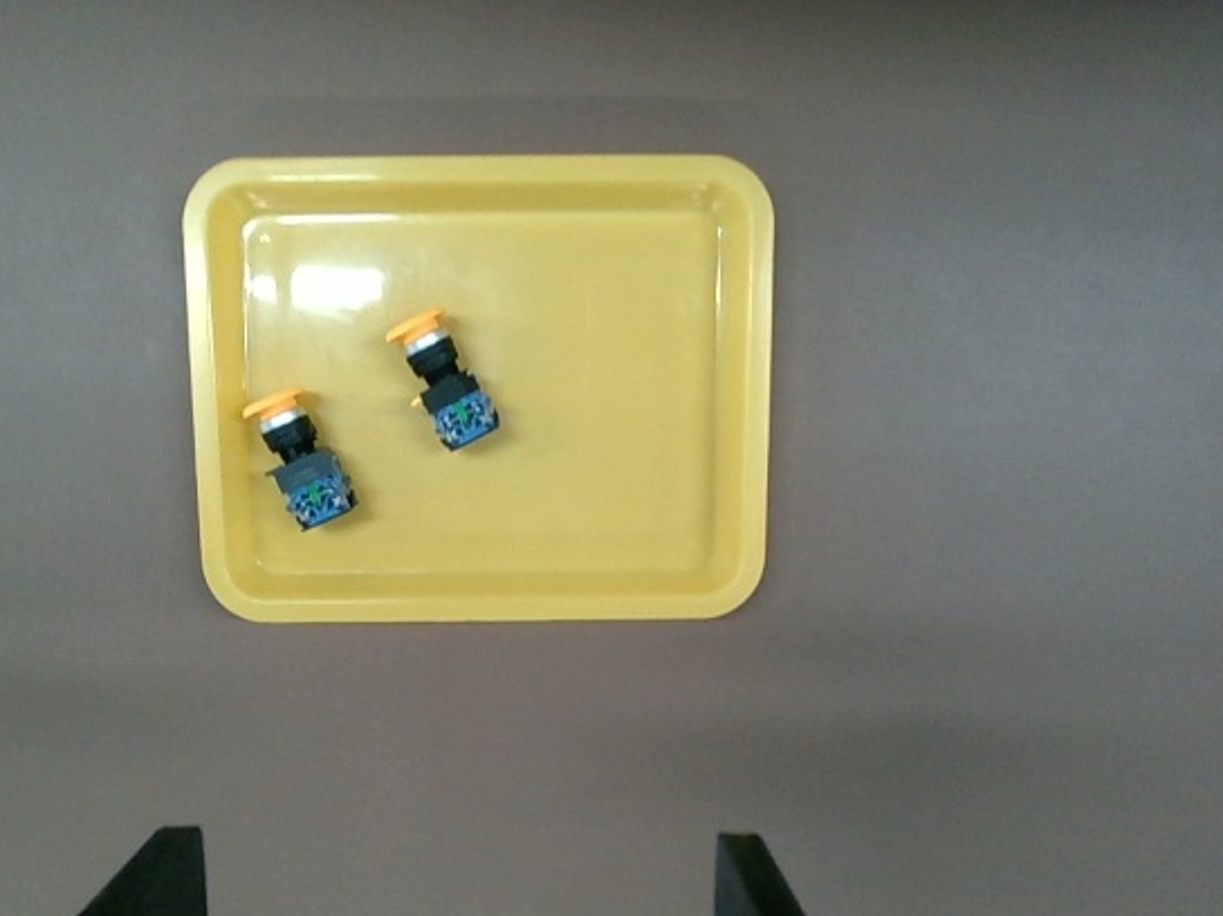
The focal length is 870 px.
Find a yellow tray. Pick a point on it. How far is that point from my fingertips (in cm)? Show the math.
Where the fingertips would meet: at (469, 851), depth ≈ 16.4 cm
Yellow tray: at (598, 284), depth ≈ 51.9 cm
Forward = object depth - fingertip depth = 51.9 - 16.4 = 35.5 cm
Right of the fingertips ≈ 5.4 cm
Down from the fingertips ≈ -21.0 cm
Total distance = √(forward² + right² + down²) = √(35.5² + 5.4² + (-21.0)²) = 41.6 cm
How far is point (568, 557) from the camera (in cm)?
54.1
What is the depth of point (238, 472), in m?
0.525
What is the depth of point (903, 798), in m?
0.561
